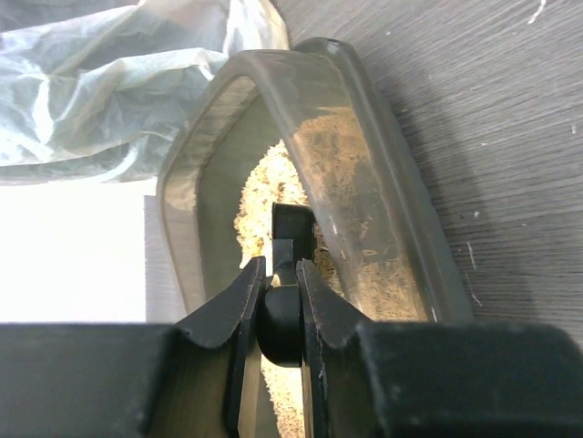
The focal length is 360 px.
Please report the distance between the lens and pixel <201, 293>. I need it in centimeters. 35.7 centimetres
Work out how far pixel <192, 24> is from the camera's viewpoint. I need it in centimeters. 35.6 centimetres
Is it pixel <325, 422> or pixel <346, 298> that's closer to the camera? pixel <325, 422>
Answer this for the image: pixel <213, 256> closer to the camera than pixel <471, 346>? no
